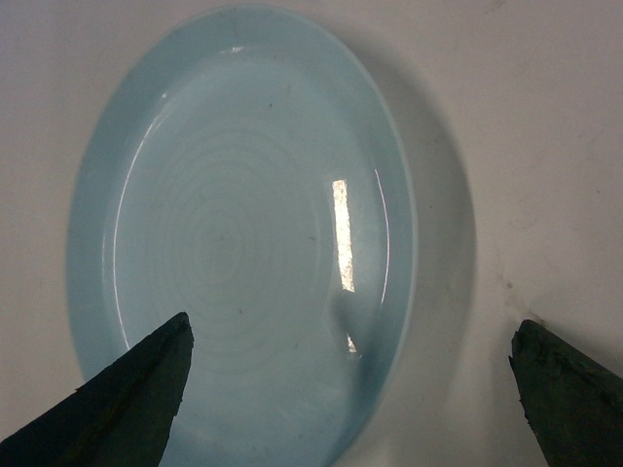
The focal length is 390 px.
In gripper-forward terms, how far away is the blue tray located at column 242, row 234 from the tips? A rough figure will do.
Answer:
6 cm.
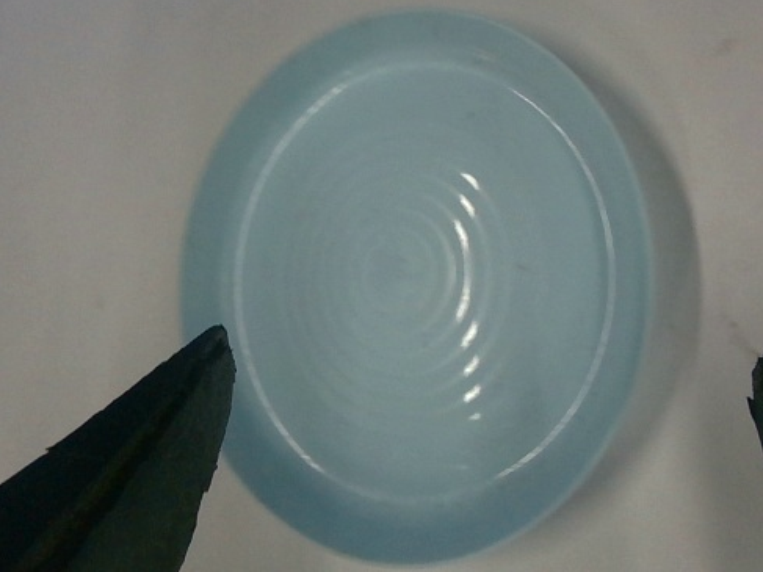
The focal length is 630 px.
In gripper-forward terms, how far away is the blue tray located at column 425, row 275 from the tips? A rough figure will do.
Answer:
11 cm.
